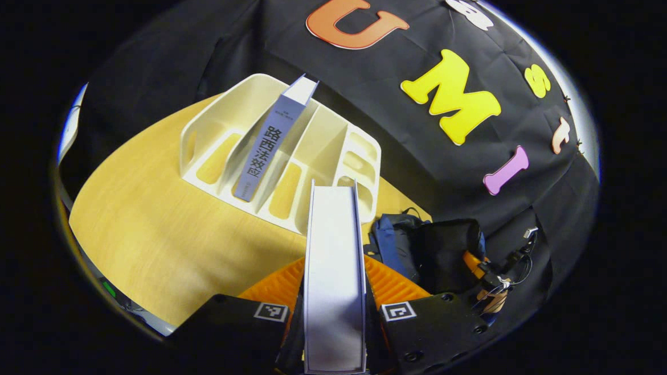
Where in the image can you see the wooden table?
(151, 233)

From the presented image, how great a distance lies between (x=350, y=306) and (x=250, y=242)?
0.24 metres

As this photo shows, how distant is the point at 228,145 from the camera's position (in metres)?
0.33

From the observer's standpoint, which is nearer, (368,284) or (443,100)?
(368,284)

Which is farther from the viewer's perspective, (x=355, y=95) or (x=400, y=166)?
(x=400, y=166)

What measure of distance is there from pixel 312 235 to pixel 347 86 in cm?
58.0

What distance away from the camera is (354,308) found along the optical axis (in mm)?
87

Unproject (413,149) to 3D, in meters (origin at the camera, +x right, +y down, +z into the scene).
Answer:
(0.311, -0.165, 0.640)

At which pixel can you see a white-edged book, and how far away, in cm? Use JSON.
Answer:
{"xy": [334, 261], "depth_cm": 11.1}

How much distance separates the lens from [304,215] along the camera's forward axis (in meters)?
0.35

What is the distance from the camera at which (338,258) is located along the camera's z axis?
0.11 meters

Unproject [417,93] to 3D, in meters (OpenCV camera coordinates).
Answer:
(0.291, -0.367, 0.490)

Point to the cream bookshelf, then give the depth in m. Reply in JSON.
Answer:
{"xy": [208, 119], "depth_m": 0.220}

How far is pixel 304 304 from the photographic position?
8.5cm

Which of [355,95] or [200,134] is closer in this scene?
[200,134]

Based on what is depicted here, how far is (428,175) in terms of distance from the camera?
692 millimetres

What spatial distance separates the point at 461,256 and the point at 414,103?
0.58 m

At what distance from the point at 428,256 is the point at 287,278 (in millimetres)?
515

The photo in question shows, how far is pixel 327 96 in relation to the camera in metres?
0.54

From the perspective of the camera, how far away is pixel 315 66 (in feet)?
1.56
